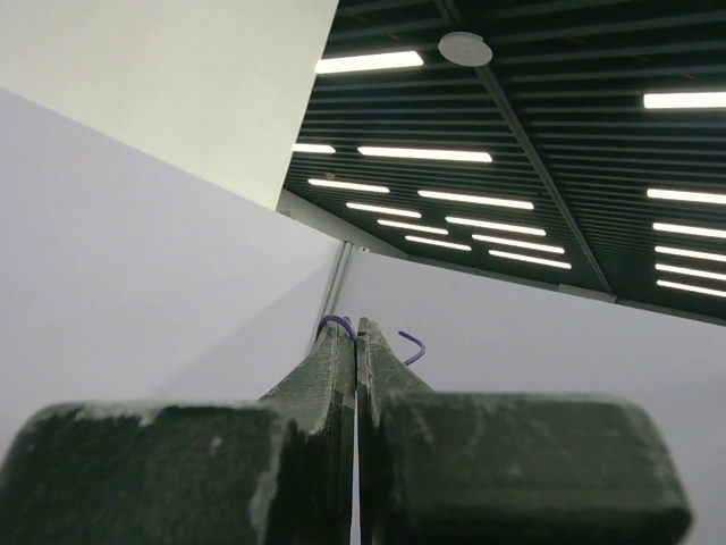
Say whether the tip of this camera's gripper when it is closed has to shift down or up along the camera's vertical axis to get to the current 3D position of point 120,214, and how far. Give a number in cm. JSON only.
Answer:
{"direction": "up", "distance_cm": 11.8}

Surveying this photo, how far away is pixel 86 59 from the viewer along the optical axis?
27.20 inches

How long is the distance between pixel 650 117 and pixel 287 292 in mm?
2050

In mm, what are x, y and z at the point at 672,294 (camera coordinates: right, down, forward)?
(3206, 205, 4588)

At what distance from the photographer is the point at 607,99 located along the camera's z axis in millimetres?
2108

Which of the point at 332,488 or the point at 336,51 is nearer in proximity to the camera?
the point at 332,488

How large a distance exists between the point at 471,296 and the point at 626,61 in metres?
1.57

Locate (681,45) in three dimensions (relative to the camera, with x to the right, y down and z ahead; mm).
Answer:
(1148, -828, 1596)

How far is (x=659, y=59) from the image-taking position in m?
1.79

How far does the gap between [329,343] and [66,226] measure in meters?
0.71

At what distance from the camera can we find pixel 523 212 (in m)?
3.82

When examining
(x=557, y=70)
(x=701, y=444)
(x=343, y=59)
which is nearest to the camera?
(x=701, y=444)

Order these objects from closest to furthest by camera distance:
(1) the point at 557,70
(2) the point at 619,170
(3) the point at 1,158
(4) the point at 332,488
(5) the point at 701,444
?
1. (4) the point at 332,488
2. (3) the point at 1,158
3. (5) the point at 701,444
4. (1) the point at 557,70
5. (2) the point at 619,170

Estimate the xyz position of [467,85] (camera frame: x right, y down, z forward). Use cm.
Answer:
(54.8, -99.9, 234.1)

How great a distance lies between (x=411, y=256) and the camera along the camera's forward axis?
6.17 metres

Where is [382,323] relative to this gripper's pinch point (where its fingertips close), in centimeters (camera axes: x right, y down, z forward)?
(4.9, 9.9, 94.5)

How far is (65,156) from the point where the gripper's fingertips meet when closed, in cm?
68.5

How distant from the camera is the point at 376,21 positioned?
201.1cm

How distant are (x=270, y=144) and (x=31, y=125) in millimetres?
498

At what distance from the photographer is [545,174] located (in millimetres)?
2960

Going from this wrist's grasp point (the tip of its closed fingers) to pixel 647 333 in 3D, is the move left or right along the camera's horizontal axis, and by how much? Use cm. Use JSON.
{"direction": "right", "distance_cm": 51.6}

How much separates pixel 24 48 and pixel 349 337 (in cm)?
77.2

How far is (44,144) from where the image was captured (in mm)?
621

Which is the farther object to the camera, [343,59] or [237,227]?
[343,59]

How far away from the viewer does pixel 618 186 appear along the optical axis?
9.447 feet

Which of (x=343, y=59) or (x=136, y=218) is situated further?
(x=343, y=59)

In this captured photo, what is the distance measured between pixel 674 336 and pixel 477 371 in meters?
0.36
